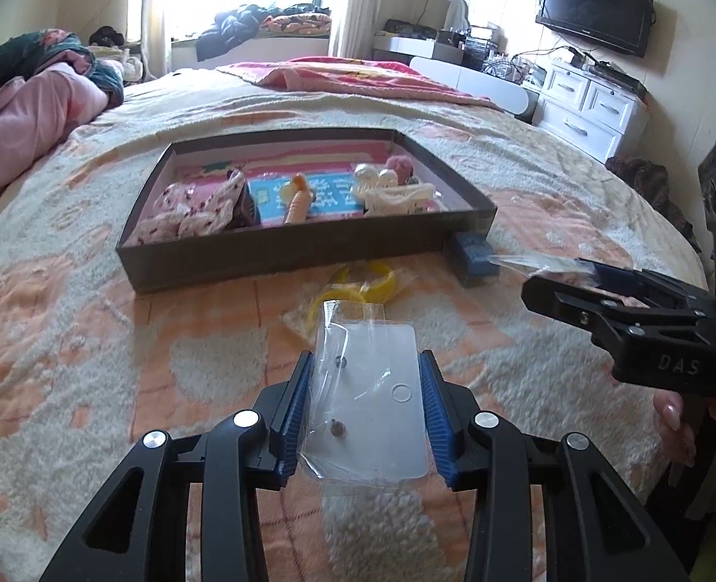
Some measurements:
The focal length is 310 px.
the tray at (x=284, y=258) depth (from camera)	20.7 centimeters
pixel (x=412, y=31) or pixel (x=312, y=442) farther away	pixel (x=412, y=31)
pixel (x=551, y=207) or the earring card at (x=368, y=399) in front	the earring card at (x=368, y=399)
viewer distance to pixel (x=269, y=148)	35.2 centimeters
